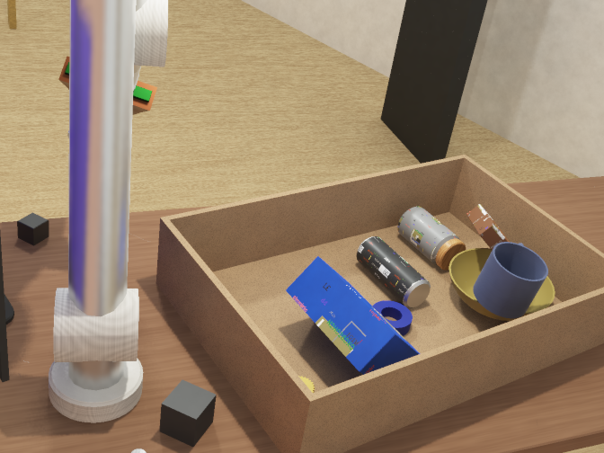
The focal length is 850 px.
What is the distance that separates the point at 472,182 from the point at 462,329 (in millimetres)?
330

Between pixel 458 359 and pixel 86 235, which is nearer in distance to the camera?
pixel 86 235

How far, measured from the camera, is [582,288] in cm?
135.1

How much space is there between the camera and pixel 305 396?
966 mm

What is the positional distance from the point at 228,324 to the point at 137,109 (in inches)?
12.41

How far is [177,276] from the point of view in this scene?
121.2 cm

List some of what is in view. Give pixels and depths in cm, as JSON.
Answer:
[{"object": "block", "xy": [32, 228], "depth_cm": 130.4}, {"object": "can", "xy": [393, 271], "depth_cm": 131.8}, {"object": "box", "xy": [486, 226], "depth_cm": 134.5}, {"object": "mug", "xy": [508, 287], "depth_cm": 122.2}]

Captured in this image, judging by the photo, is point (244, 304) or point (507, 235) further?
point (507, 235)

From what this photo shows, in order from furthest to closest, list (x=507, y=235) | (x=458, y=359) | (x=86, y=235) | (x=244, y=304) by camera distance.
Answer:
(x=507, y=235), (x=244, y=304), (x=458, y=359), (x=86, y=235)

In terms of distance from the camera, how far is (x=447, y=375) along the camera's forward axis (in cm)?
110.0

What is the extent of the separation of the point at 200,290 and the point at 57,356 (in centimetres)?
22.8

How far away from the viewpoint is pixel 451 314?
4.344ft

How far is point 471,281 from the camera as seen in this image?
4.564ft

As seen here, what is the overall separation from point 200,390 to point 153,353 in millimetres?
140

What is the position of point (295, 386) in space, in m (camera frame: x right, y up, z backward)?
(-0.008, -0.185, -0.981)

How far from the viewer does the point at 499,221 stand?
1.48 metres

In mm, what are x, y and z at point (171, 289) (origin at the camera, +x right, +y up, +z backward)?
(-191, -93, -1242)

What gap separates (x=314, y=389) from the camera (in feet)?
3.68
